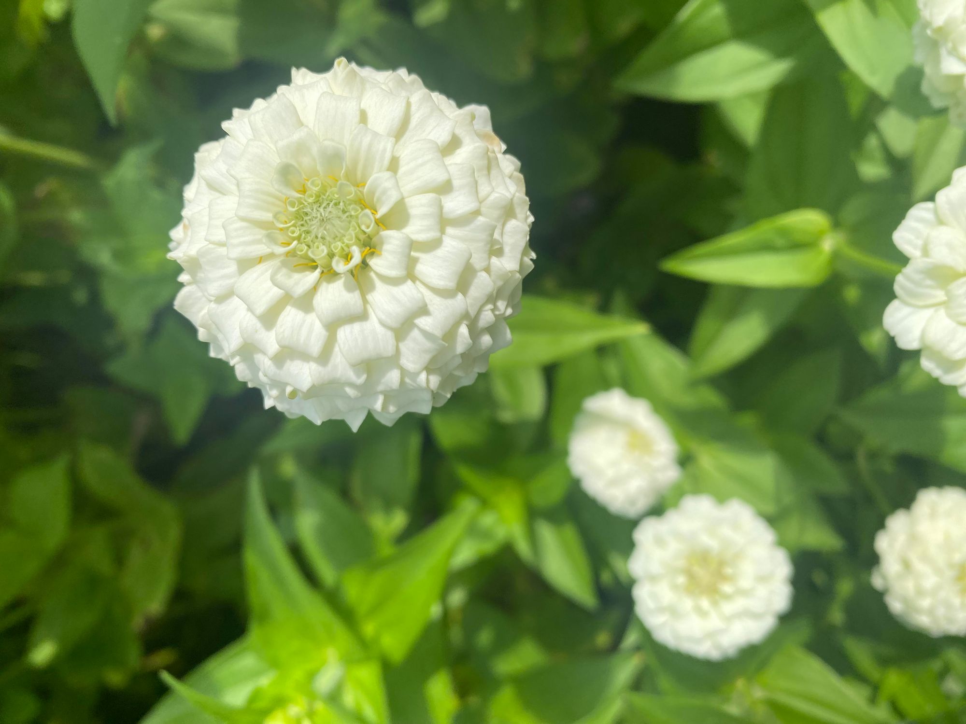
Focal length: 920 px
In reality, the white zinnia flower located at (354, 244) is 2 inches wide.
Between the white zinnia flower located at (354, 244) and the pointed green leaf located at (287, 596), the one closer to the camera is the white zinnia flower.
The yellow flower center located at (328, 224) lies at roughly 6 inches from the camera.
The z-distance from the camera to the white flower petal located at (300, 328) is 6 inches.
